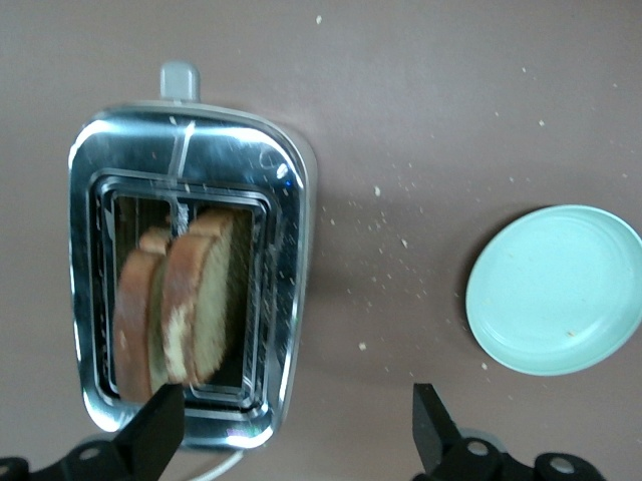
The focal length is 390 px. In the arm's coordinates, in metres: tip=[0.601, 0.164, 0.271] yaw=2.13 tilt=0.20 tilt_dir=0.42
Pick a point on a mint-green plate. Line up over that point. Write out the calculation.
Mint-green plate: pixel (554, 295)
Spot straight below the gripper: (321, 230)
Gap right in the picture: about 0.265 m
Gap up in the picture: about -0.080 m
Picture right, in the arm's axes = (cos(yaw), sin(yaw)) = (cos(2.13), sin(2.13)) = (-0.531, 0.848)
Picture up, in the arm's axes = (-sin(yaw), cos(yaw)) = (-0.848, -0.531)
Move = gap right * picture right + gap up * picture up = 0.265 * (-0.531, 0.848) + (-0.080) * (-0.848, -0.531) = (-0.073, 0.267) m
New position = tip + move = (0.601, 0.164) + (-0.073, 0.267) = (0.528, 0.431) m
Distance to move = sqrt((-0.073)^2 + 0.267^2) = 0.277 m
Lined up already (within 0.02 m)? 0.277 >= 0.02, so no
